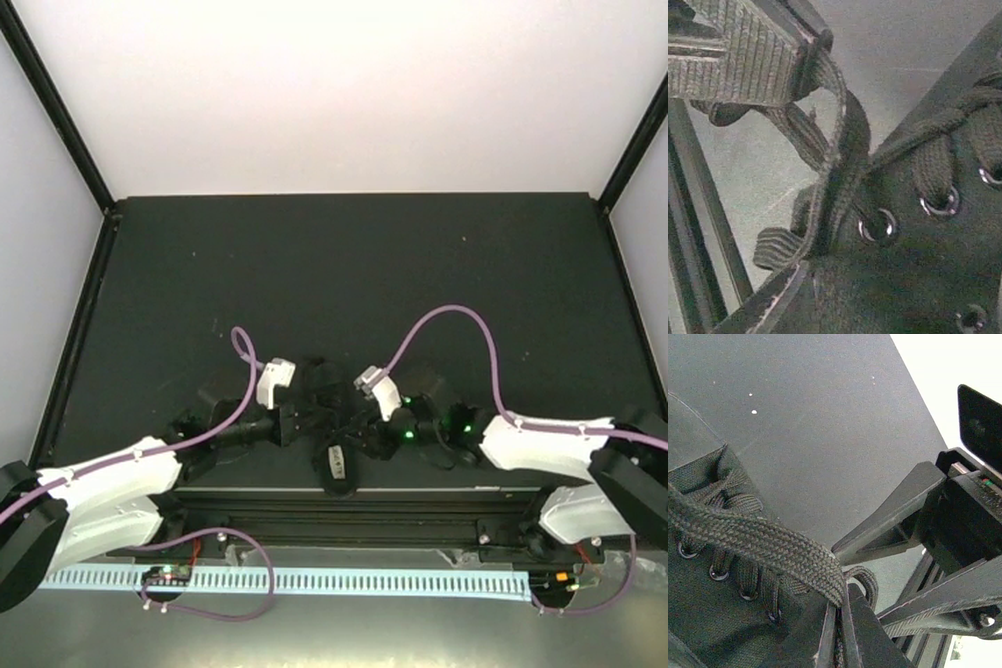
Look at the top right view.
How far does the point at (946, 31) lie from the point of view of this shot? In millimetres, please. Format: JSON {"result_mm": 196}
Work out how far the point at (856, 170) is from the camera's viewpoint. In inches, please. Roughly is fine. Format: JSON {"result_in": 4}
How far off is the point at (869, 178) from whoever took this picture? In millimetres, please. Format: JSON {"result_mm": 118}
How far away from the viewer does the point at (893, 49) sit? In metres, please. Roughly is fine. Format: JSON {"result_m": 0.21}
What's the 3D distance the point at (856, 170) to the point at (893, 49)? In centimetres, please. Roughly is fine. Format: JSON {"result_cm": 12}
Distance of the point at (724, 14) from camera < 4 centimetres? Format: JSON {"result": false}
